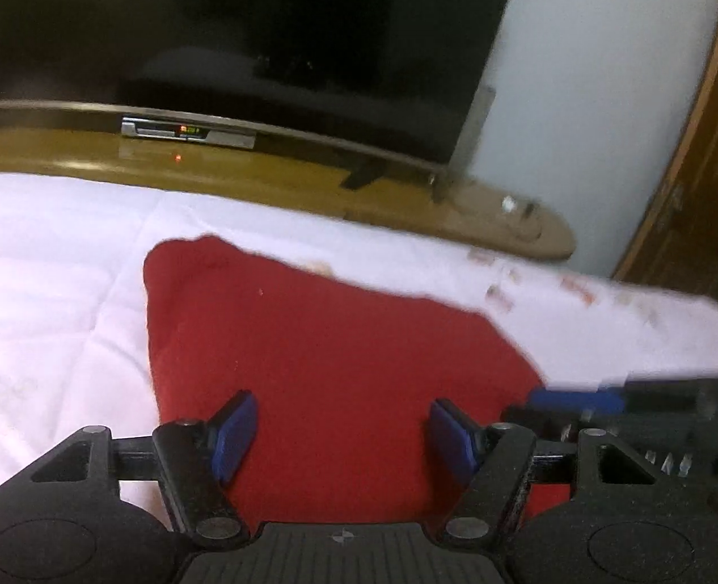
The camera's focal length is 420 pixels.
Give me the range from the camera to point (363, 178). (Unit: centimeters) 79.8 cm
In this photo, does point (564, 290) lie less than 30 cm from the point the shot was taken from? No
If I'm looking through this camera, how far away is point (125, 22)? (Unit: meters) 0.550 m
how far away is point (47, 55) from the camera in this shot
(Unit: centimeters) 53.3 cm
